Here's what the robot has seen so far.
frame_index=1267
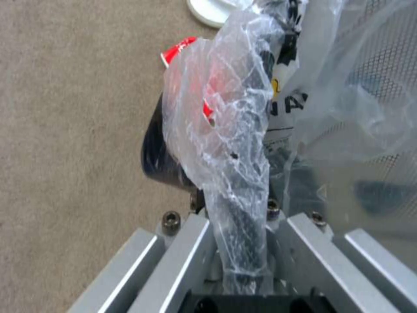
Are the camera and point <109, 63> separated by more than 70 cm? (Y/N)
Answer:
N
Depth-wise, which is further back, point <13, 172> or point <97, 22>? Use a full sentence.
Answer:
Ranking point <13, 172> and point <97, 22> by depth, the farther comes out as point <97, 22>.
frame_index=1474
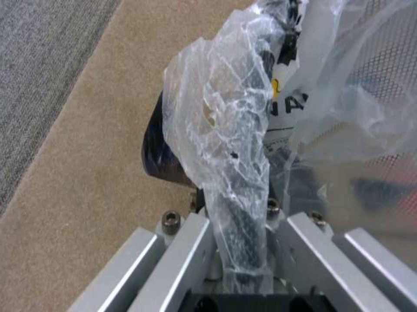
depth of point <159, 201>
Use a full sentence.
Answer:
The distance from the camera to point <159, 201> comes out to 40 cm.
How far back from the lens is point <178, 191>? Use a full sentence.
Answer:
The camera sees point <178, 191> at a depth of 41 cm.
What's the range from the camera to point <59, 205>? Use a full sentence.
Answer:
From where the picture was taken, point <59, 205> is about 37 cm away.
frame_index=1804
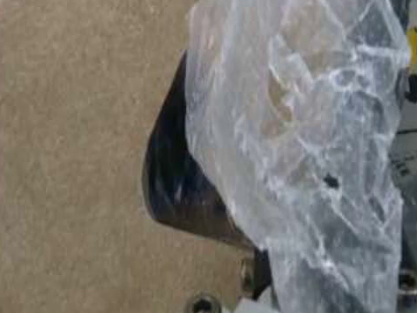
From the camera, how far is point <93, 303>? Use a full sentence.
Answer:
In camera coordinates, point <93, 303> has a depth of 40 cm.
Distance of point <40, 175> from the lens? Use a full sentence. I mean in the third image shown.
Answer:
Point <40, 175> appears at a camera distance of 43 cm.
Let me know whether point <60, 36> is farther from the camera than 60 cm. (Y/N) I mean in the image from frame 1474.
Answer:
N
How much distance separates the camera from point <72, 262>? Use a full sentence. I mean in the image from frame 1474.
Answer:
Point <72, 262> is at a depth of 35 cm.
